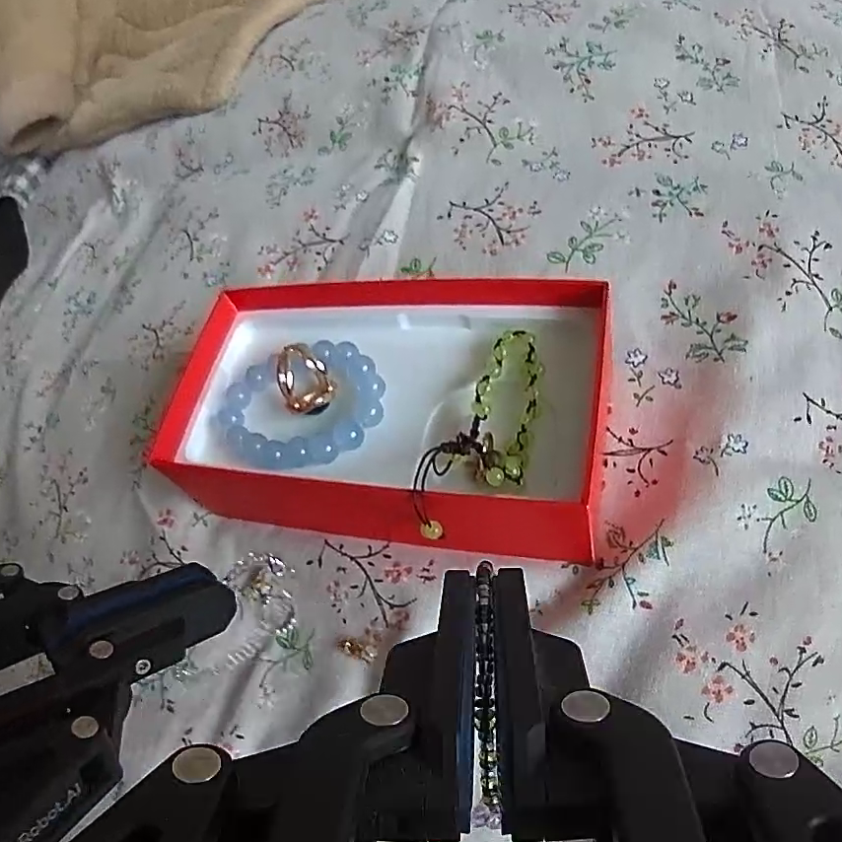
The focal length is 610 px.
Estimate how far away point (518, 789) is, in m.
0.069
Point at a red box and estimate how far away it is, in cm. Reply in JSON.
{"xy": [490, 523], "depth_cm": 20.9}
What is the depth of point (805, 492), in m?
0.217
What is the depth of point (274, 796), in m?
0.065
